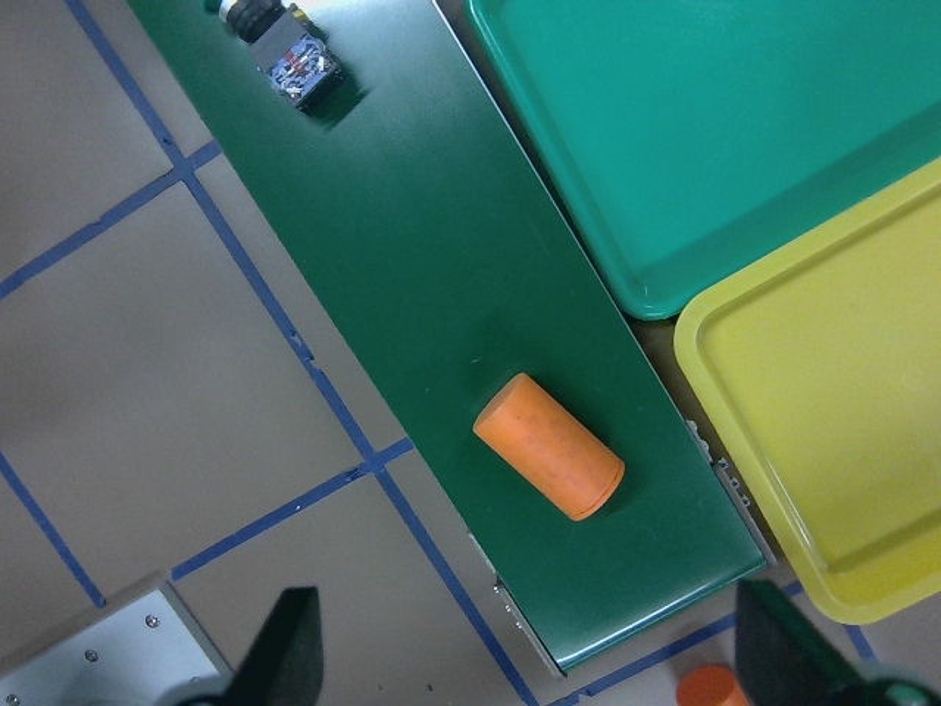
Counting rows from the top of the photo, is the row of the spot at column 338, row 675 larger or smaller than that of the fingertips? The row number is larger for the spot at column 338, row 675.
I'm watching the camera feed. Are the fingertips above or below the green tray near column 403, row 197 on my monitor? The fingertips appear below the green tray near column 403, row 197 in the picture.
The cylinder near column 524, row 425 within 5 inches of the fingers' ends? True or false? False.
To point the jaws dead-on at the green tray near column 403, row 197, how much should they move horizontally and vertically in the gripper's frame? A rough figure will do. To center the green tray near column 403, row 197 on the tool axis, the gripper moves 2 inches left and 5 inches up.
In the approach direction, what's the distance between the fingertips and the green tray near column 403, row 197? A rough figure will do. Roughly 10 inches ahead of the tips.
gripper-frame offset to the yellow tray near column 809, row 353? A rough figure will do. Move the gripper 9 inches right, 1 inch up and 12 inches forward.
